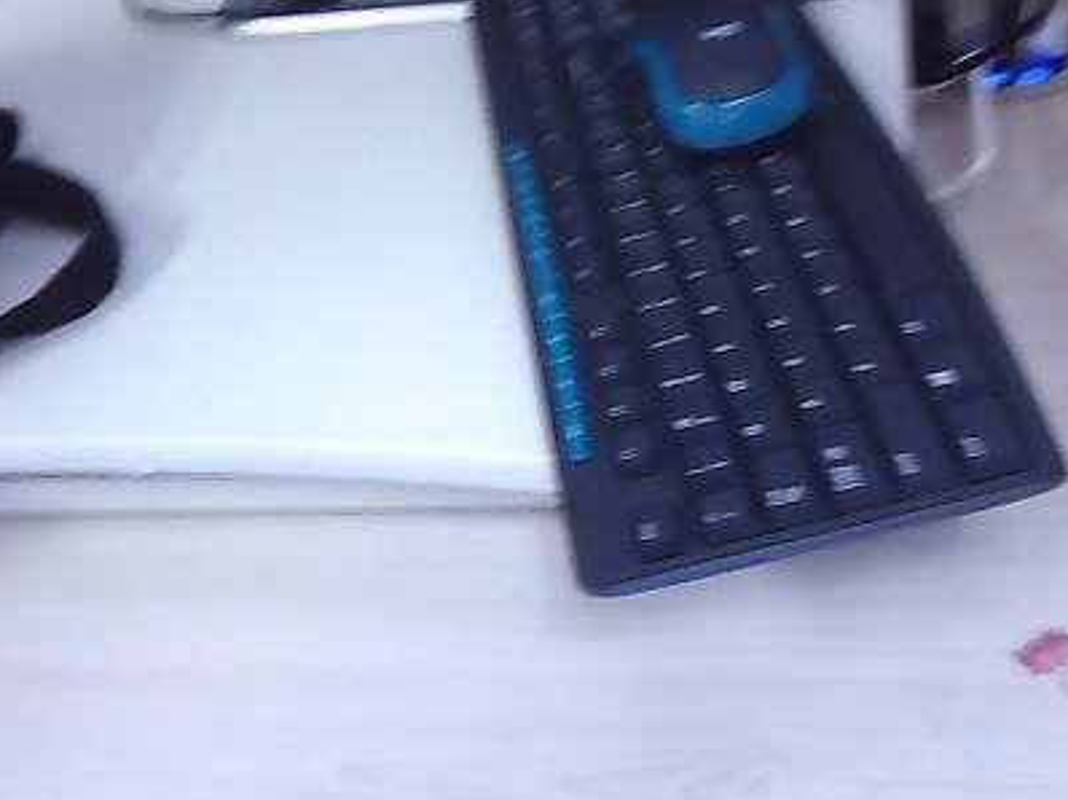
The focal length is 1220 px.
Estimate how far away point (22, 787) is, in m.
0.424
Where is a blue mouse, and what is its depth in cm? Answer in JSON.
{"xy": [712, 73], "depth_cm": 44.6}
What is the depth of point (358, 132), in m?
0.577
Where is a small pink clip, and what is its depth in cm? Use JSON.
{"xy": [1053, 661], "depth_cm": 38.3}
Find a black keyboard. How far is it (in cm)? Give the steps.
Location: (752, 269)
Opposite edges: (518, 264), (909, 168)
Size in the image = √((909 - 518)² + (264 - 168)²) = 403 px
True size ≈ 14.5 cm
Depth = focal length × true size / size in the image = 1220 × 14.5 / 403 = 43.9 cm
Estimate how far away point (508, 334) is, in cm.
45.3
